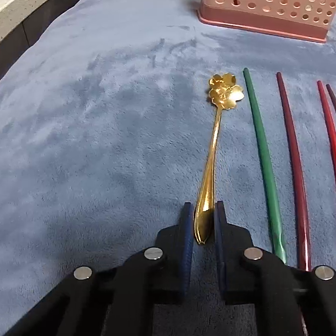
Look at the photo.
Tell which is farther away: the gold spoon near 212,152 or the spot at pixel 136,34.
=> The spot at pixel 136,34.
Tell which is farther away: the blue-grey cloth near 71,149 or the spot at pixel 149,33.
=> The spot at pixel 149,33.
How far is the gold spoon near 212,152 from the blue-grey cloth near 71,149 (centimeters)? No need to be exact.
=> 9 cm.
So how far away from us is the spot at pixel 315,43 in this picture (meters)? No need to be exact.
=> 0.23 m.
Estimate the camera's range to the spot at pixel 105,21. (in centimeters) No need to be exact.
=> 24 cm.
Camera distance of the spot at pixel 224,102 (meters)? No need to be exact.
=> 0.16 m.
